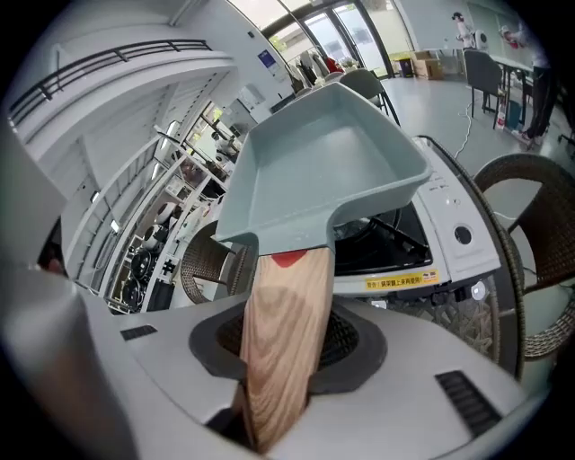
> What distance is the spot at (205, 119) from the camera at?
3691 mm
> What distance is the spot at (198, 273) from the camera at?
727 mm
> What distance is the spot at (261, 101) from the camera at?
2930 mm
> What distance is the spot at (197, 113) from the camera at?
3432 mm
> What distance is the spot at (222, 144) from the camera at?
3150 mm
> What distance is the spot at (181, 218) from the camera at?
1241 mm
